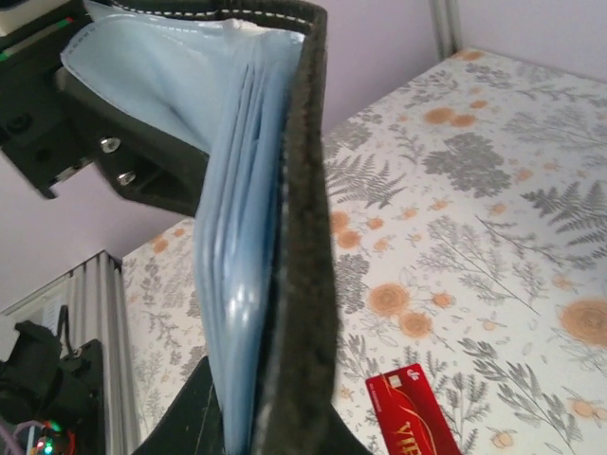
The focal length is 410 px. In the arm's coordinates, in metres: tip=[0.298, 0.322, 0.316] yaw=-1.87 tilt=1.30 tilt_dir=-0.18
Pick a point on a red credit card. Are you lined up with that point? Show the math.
Red credit card: pixel (414, 427)
Going straight down, the gripper lands: below the image
Offset right in the image ~ 0.016 m
Offset up in the image ~ 0.099 m
Image right, in the arm's axes = (cos(yaw), sin(yaw)) = (cos(-1.87), sin(-1.87)) = (-0.295, -0.956)
Image up, in the arm's axes = (-sin(yaw), cos(yaw)) = (0.956, -0.295)
Move = offset right * image right + offset up * image up = 0.016 * (-0.295, -0.956) + 0.099 * (0.956, -0.295) = (0.090, -0.045) m
New position = tip + move = (0.298, 0.322) + (0.090, -0.045) = (0.388, 0.277) m
Length of the move = sqrt(0.090**2 + (-0.045)**2) = 0.101 m
Lined up (within 0.02 m)? 0.101 >= 0.02, so no
